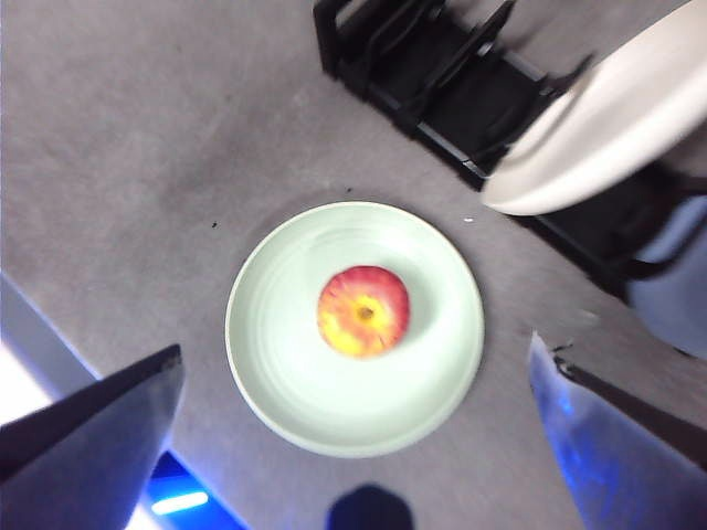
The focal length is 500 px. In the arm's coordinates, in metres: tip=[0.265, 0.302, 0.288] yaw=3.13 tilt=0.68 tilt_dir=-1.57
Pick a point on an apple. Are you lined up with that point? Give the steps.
Apple: pixel (365, 310)
Where the gripper would land, going straight down: (360, 401)
Error right in the image ≈ 0.002 m
Error up in the image ≈ 0.059 m
Image right, in the arm's axes = (cos(yaw), sin(yaw)) = (cos(3.13), sin(3.13)) = (-1.000, 0.012)
Image up, in the arm's axes = (-sin(yaw), cos(yaw)) = (-0.012, -1.000)
Move = error right · image right + error up · image up = 0.002 · (-1.000, 0.012) + 0.059 · (-0.012, -1.000) = (-0.003, -0.059) m
Target = tip + move = (0.265, 0.302) + (-0.003, -0.059) = (0.262, 0.243) m
Length of the move = √((-0.003)² + (-0.059)²) = 0.059 m
Lined up (within 0.02 m)? 0.059 ≥ 0.02, so no
